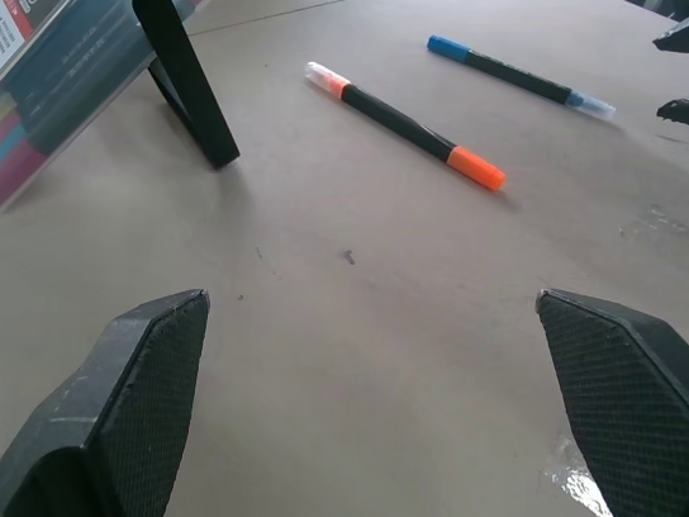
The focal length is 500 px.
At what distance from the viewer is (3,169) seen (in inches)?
7.39

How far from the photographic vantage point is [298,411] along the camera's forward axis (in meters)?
0.154

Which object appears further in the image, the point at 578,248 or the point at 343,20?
the point at 343,20

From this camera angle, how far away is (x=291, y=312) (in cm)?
18.4

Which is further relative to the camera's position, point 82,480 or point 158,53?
point 158,53

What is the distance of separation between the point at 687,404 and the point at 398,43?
349 mm

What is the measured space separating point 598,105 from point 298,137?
210 mm

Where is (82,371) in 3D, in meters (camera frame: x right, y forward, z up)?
(-0.035, 0.064, -0.015)

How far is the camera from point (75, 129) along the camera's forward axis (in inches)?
7.55

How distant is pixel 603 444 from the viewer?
0.264 ft

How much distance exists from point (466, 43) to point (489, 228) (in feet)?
0.694

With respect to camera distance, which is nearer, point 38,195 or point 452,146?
point 38,195

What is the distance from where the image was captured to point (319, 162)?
25.2 cm

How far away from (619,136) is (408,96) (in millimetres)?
139

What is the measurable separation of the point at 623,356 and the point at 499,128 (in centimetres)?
25.1

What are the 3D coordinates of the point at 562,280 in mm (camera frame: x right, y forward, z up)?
(96, 222, -10)

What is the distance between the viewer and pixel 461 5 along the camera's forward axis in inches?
17.60

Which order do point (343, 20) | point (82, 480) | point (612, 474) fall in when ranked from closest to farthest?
point (82, 480), point (612, 474), point (343, 20)

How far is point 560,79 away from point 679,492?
363 millimetres

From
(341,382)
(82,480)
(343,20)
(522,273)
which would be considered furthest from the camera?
(343,20)

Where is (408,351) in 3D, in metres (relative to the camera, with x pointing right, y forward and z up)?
(0.023, 0.180, -0.034)

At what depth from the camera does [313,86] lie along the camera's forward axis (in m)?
0.303

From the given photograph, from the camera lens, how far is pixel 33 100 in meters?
0.182
